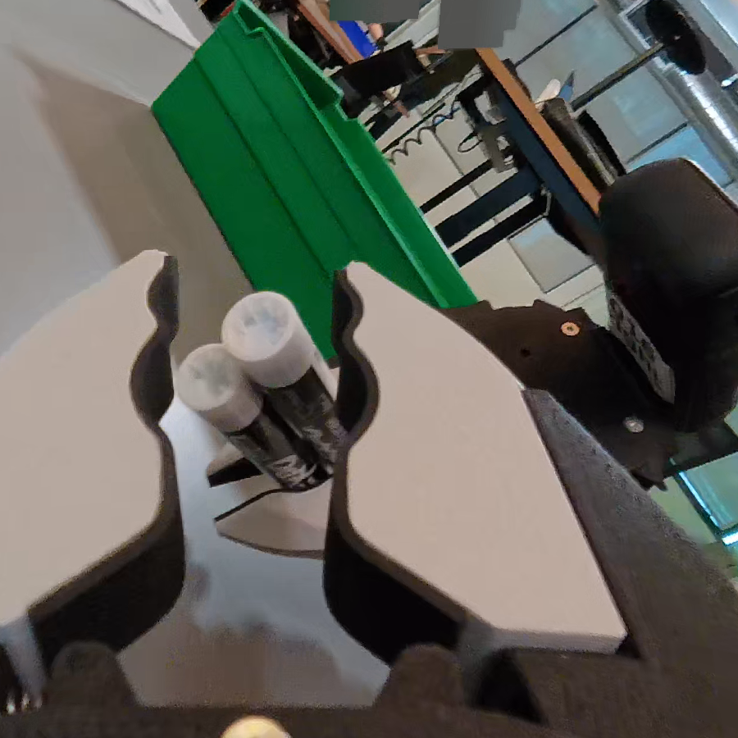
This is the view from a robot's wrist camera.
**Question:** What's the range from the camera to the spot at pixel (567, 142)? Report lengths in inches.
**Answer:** 70.9 inches.

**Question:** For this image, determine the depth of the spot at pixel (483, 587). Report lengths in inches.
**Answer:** 2.8 inches.

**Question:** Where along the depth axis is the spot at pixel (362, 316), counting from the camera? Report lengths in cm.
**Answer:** 10.9 centimeters.

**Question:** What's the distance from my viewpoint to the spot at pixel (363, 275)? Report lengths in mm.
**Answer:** 119 millimeters.

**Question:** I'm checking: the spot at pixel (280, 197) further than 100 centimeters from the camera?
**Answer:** No.

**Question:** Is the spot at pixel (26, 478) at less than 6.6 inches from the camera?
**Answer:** Yes.

